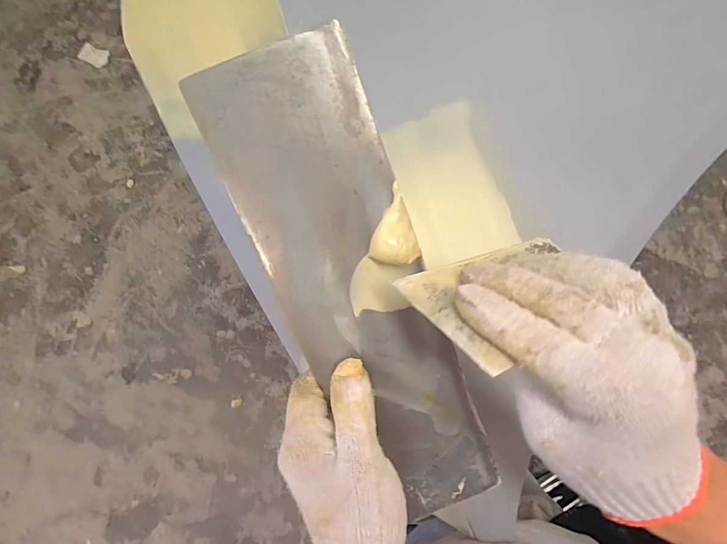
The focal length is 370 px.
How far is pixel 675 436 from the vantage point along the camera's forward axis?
158 millimetres

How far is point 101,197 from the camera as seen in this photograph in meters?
1.419

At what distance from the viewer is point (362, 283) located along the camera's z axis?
24.1 centimetres

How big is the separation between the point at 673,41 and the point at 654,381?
1.697 feet

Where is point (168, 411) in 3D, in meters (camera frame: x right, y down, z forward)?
(-0.694, 0.497, 1.292)

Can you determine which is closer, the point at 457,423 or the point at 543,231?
the point at 457,423

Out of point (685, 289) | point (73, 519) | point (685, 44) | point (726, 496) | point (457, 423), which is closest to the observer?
point (726, 496)

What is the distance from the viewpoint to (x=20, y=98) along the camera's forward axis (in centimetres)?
151.4

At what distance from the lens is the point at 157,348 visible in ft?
4.320

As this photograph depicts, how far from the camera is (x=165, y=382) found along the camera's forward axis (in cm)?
129.9

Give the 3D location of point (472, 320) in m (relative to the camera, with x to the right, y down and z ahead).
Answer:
(0.057, 0.026, 0.192)

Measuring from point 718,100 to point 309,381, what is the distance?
566 mm

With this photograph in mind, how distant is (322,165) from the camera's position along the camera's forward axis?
0.223 m

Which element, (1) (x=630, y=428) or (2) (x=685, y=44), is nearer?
(1) (x=630, y=428)

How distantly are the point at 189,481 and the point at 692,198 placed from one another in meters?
2.150

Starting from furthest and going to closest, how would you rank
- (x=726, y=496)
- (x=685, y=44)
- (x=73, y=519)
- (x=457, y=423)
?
(x=73, y=519) > (x=685, y=44) > (x=457, y=423) > (x=726, y=496)

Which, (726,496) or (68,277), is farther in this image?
(68,277)

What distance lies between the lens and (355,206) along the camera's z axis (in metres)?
0.230

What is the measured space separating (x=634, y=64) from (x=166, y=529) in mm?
1667

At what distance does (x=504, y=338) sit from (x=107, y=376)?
1524 millimetres

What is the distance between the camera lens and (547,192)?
55.8cm

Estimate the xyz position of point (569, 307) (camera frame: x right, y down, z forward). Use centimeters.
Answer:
(10.2, 1.8, 18.2)
